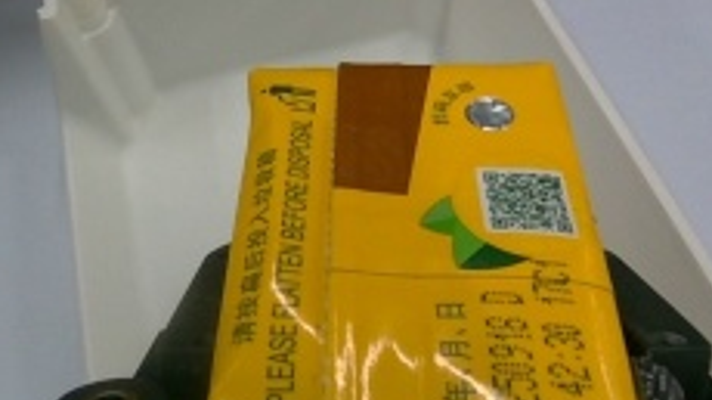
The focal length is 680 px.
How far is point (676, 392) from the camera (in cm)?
7.6
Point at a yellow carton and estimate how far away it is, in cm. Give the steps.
Location: (431, 348)
Edges: (215, 351), (626, 351)
Span in the image = 626 - 215 = 411 px
Physical span ≈ 4.5 cm
Depth = focal length · physical span / span in the image = 680 · 4.5 / 411 = 7.4 cm
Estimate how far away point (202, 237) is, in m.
0.310
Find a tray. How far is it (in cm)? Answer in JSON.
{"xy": [97, 23], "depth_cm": 29.7}
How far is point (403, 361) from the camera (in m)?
0.072
